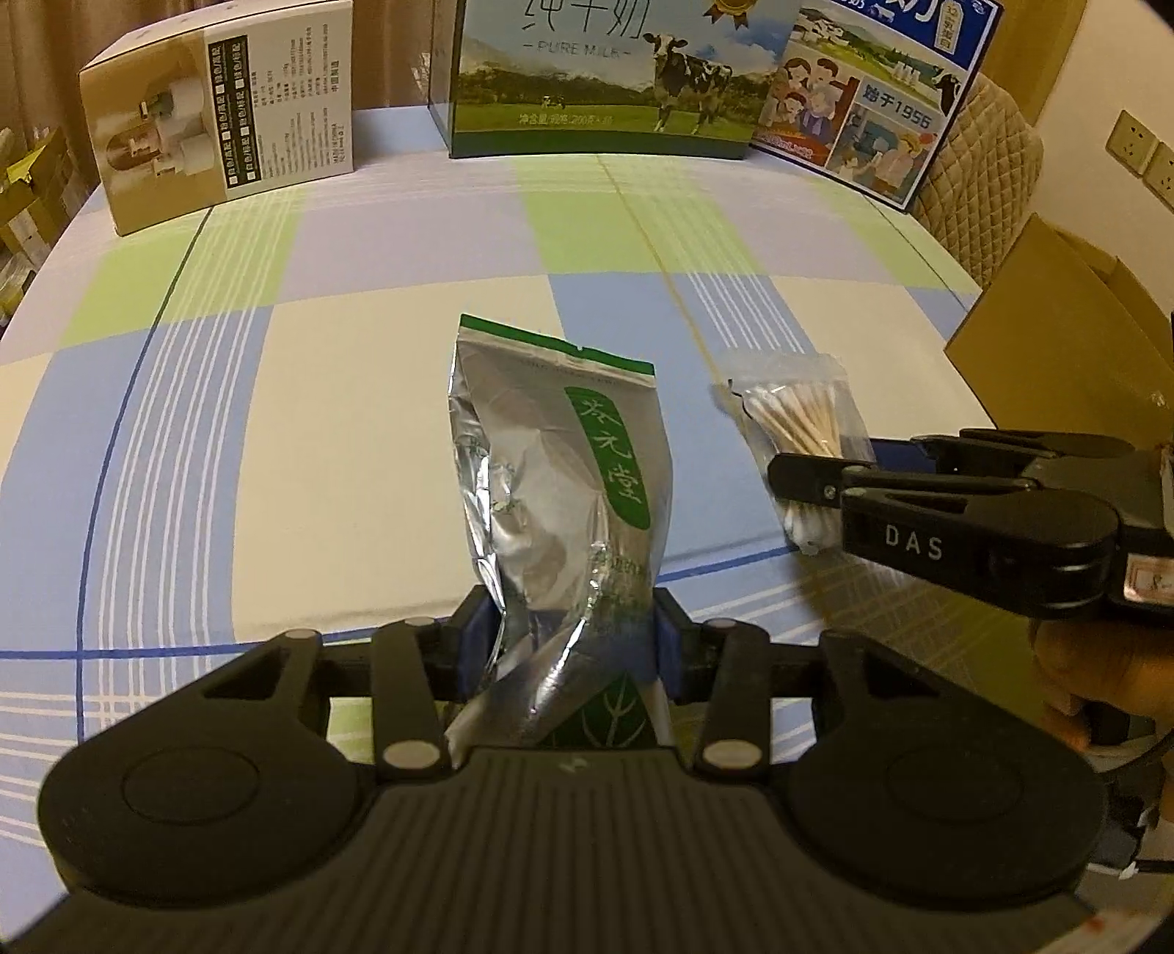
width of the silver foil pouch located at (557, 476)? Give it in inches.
2.2 in
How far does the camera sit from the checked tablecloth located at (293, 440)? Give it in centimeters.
20.1 cm
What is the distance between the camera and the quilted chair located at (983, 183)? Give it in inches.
22.3 in
